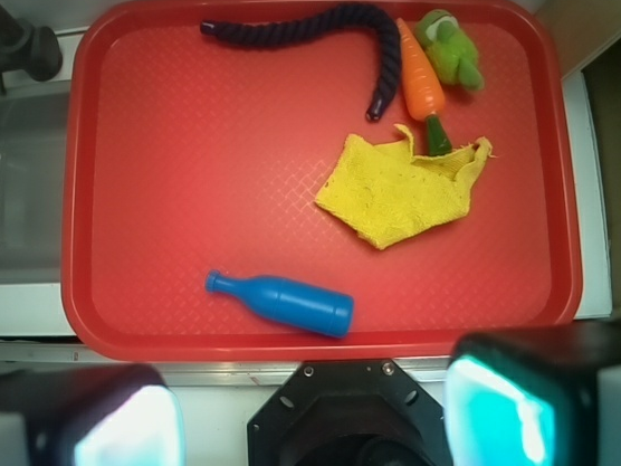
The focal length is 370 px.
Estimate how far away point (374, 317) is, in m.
0.288
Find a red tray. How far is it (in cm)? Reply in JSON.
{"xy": [202, 186], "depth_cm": 29.3}
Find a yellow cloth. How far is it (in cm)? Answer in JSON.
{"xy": [403, 190], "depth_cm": 26.7}
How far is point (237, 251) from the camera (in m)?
0.290
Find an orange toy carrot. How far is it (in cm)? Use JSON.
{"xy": [419, 81], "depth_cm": 28.2}
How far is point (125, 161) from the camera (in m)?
0.293
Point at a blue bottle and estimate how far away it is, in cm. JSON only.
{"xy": [283, 303], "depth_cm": 26.6}
